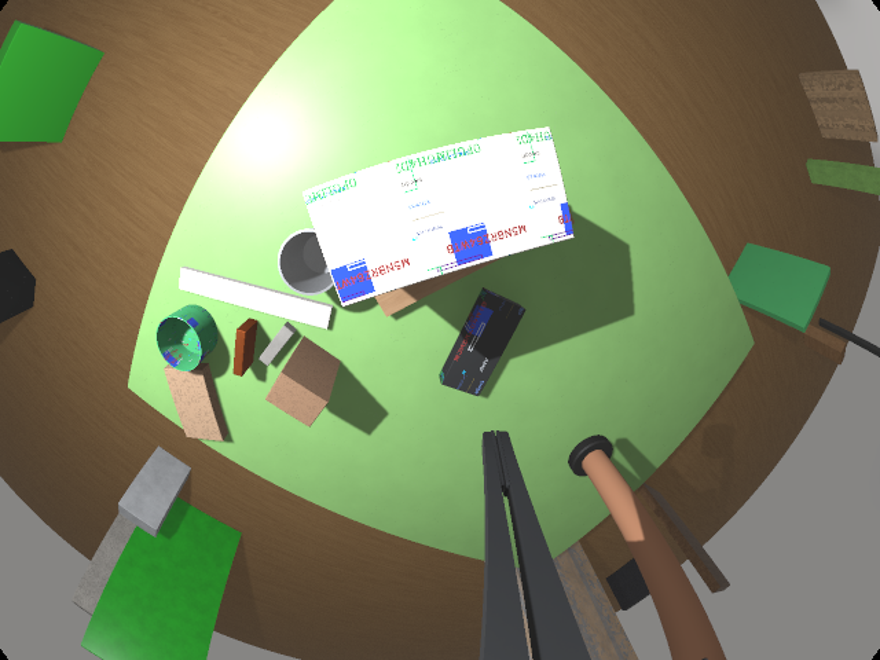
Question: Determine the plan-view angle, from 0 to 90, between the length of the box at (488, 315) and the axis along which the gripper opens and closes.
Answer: ~65 degrees

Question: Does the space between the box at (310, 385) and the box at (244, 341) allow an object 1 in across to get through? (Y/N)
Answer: Y

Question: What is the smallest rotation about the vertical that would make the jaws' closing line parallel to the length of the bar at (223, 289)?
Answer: ~18 degrees

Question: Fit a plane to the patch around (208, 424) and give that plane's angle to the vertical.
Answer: ~89 degrees

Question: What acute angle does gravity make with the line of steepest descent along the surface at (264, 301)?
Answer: ~90 degrees

